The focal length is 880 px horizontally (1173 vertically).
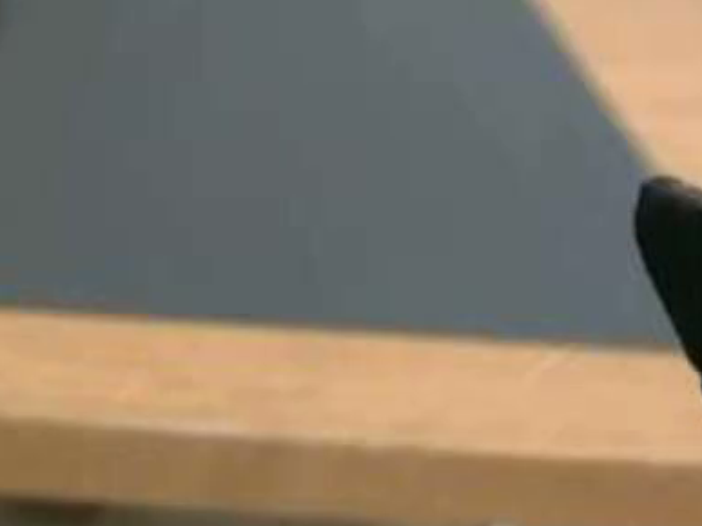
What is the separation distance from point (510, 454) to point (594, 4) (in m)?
0.278

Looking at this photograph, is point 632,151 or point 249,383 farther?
point 632,151

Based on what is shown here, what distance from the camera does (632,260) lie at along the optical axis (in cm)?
29.2

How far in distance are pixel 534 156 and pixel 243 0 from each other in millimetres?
157

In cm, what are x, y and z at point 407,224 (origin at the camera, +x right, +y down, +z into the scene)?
(1.6, -0.9, 29.1)

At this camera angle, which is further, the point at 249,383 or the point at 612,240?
the point at 612,240

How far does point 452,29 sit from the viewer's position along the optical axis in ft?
1.354

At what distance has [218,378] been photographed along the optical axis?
0.751 ft

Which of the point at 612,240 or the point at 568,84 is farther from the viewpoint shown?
the point at 568,84

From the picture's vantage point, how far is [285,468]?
0.221 meters

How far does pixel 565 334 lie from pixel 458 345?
0.031 metres

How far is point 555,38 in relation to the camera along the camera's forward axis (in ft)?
1.367

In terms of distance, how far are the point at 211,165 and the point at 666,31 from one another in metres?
0.241

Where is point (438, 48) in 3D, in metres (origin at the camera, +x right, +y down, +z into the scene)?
(0.036, -0.071, 0.397)

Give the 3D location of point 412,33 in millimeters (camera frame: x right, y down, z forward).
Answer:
(26, -78, 409)

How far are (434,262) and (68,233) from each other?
0.112m

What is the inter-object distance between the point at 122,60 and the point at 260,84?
59 millimetres

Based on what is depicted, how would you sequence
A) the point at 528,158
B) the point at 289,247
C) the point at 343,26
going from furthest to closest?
the point at 343,26
the point at 528,158
the point at 289,247

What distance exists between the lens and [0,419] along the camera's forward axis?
0.682 ft

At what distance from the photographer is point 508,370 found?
246mm

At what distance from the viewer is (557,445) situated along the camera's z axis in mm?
230

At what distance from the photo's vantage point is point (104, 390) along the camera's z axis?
0.719ft

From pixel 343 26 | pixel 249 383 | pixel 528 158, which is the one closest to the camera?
pixel 249 383
